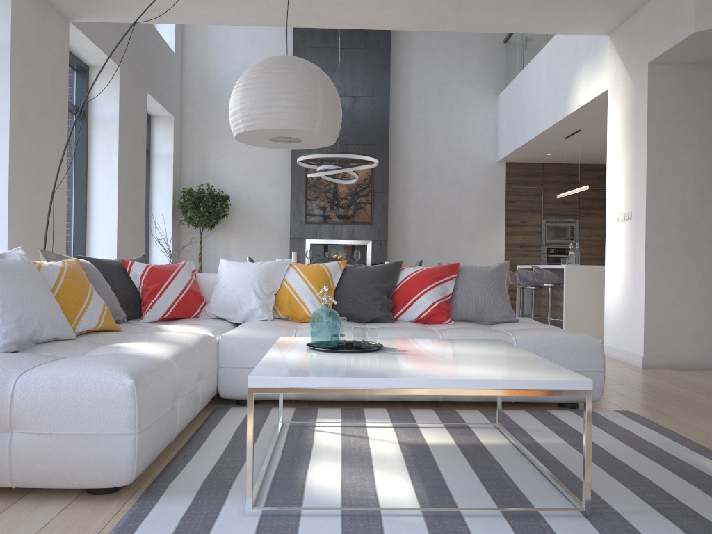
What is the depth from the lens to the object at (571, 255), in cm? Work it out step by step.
Edges: (571, 243), (571, 265)
Real size across the view ≈ 26.3 cm
Apparent size = 265 - 243 = 22 px
Focal length ≈ 620 px
Distance from the camera = focal length × real size / apparent size = 620 × 26.3 / 22 = 741.2 cm
